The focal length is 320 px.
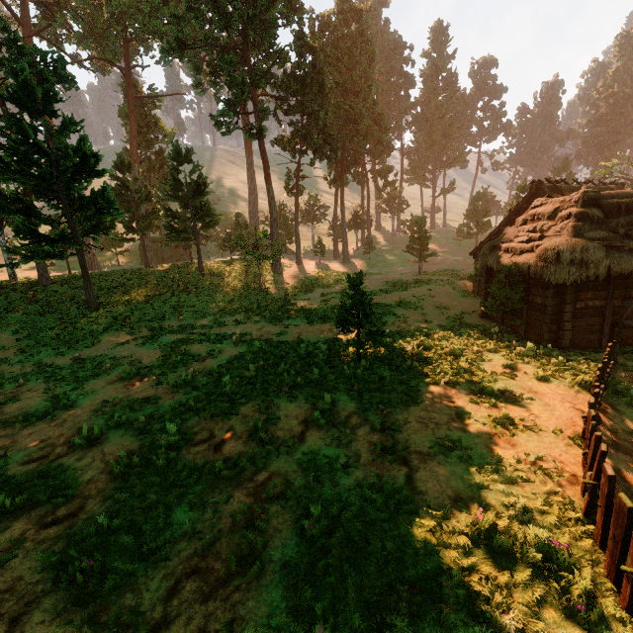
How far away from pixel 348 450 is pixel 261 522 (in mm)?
2614

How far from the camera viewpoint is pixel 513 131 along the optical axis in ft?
218

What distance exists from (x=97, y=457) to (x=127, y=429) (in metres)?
1.14

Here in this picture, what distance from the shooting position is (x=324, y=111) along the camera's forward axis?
34.8m

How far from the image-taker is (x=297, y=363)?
12992 mm

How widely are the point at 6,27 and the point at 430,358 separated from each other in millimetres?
29623

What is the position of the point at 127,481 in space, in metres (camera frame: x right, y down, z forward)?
(-4.24, 3.68, 7.08)

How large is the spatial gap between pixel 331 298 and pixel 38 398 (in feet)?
58.1

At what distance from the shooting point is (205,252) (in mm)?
53562

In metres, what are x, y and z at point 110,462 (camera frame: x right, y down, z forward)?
(-5.10, 3.61, 7.83)

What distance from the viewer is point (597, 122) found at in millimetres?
58812

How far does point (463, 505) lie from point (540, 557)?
1194 mm

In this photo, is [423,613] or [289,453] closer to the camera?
[423,613]

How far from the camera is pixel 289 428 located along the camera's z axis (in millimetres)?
8648

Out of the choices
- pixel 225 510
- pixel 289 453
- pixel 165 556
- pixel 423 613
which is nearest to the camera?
pixel 423 613

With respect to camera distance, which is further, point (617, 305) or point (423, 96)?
point (423, 96)

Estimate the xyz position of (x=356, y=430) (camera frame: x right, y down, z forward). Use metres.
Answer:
(1.05, 3.00, 8.32)

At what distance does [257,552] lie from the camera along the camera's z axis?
207 inches

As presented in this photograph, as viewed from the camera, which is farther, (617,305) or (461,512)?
(617,305)

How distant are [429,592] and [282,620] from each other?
78.4 inches

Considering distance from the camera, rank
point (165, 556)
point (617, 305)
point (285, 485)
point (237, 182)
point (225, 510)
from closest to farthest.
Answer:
1. point (165, 556)
2. point (225, 510)
3. point (285, 485)
4. point (617, 305)
5. point (237, 182)

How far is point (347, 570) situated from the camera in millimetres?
4652

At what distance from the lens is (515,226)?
1678 cm
